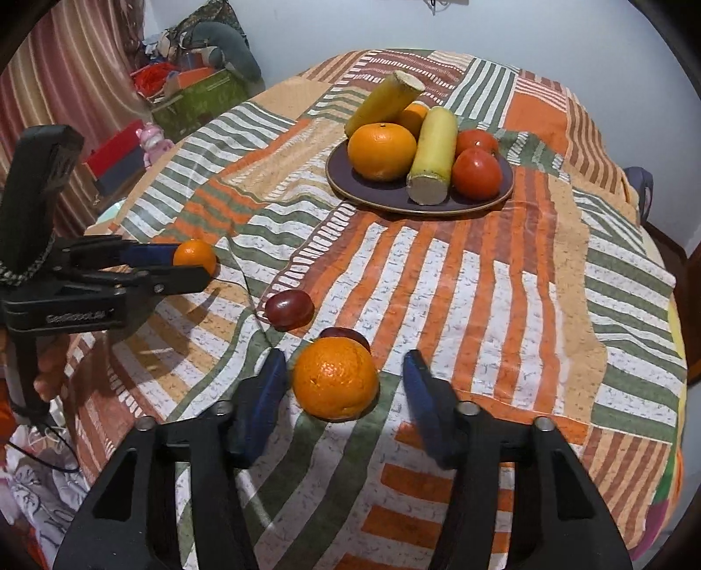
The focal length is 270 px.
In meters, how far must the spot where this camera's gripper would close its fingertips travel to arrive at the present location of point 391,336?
0.03

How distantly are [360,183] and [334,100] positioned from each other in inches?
9.61

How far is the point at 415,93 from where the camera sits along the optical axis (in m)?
0.19

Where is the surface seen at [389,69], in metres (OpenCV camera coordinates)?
(0.087, -0.409, 0.371)

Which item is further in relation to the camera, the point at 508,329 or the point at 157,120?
the point at 157,120

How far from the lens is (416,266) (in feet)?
0.55

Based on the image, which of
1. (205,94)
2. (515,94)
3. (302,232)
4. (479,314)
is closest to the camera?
(479,314)

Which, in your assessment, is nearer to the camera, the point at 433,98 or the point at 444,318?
the point at 444,318

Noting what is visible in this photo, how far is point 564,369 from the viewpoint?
0.335 feet

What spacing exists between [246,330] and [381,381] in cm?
8.1

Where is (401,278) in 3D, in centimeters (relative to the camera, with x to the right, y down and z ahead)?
(3.7, -0.8, 16.8)

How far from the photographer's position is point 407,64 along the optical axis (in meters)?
0.37

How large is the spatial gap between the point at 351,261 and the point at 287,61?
1.53 metres

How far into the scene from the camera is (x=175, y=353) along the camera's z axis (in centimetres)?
14.6

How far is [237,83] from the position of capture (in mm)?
1141

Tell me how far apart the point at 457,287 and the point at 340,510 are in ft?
0.44

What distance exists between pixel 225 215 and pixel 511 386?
27.4 centimetres

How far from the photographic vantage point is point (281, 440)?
10.3 centimetres

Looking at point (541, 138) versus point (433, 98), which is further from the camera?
point (433, 98)

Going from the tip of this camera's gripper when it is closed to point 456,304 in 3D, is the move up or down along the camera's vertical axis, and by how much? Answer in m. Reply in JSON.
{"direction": "up", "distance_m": 0.028}

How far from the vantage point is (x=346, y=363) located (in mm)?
106

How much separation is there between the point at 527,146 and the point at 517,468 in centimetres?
40.0

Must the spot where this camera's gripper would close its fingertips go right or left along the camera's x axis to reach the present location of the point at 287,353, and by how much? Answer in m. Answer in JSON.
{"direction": "left", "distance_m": 0.031}

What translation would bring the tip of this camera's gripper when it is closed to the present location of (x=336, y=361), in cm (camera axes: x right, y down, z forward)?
(-0.3, -0.8, -2.3)

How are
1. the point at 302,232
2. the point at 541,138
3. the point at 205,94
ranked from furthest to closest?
the point at 205,94 > the point at 541,138 > the point at 302,232

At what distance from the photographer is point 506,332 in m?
0.13

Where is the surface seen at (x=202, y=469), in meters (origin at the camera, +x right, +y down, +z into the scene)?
(-0.036, 0.046, 0.051)
